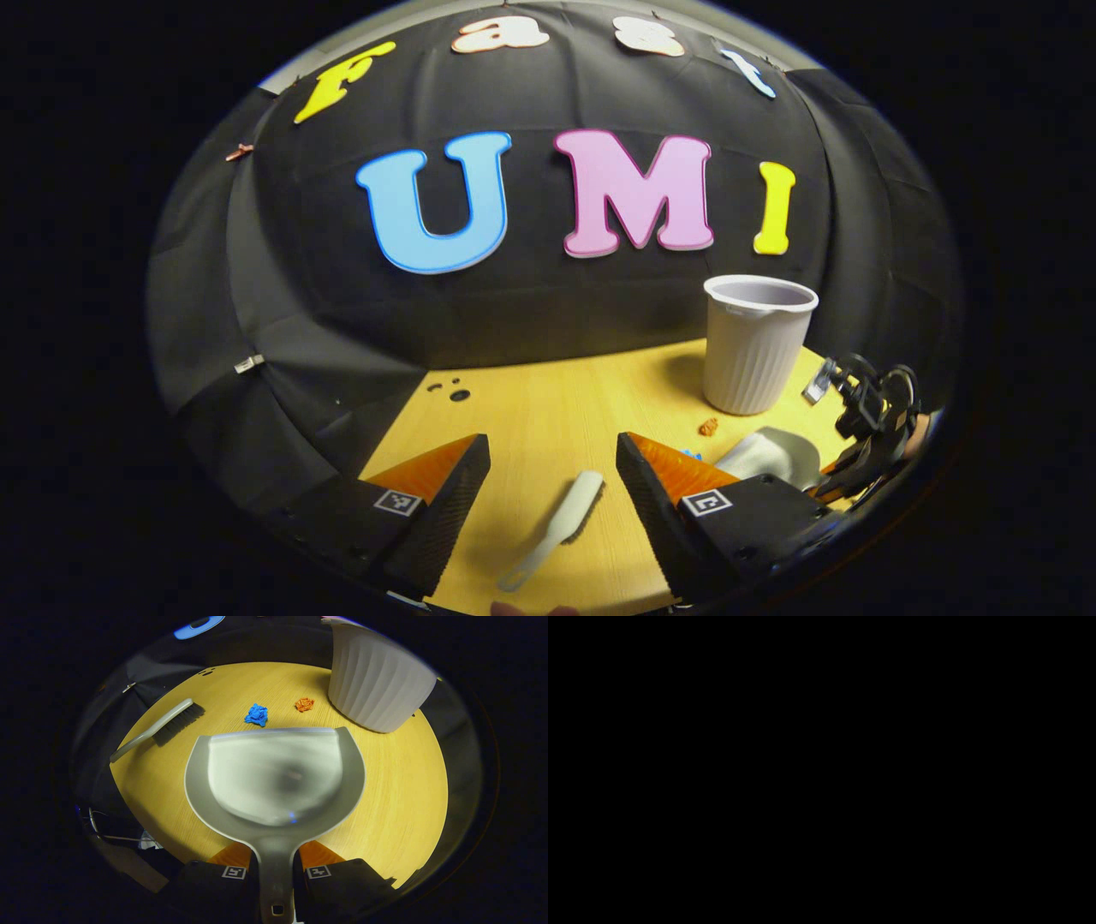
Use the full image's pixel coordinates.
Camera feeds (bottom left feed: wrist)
lens-to-dustpan at (274, 774) distance: 173 mm.
point-to-point distance the dustpan at (274, 774)–the surface at (172, 781): 201 mm.
measured depth of the surface at (254, 798): 165 mm.
the surface at (177, 688) observed depth: 369 mm.
measured depth of the surface at (324, 762): 168 mm.
distant one of the surface at (172, 781), the surface at (231, 828): The surface at (172, 781).
depth to the surface at (212, 768): 176 mm.
3D distance between the surface at (324, 762) and the surface at (212, 768): 152 mm.
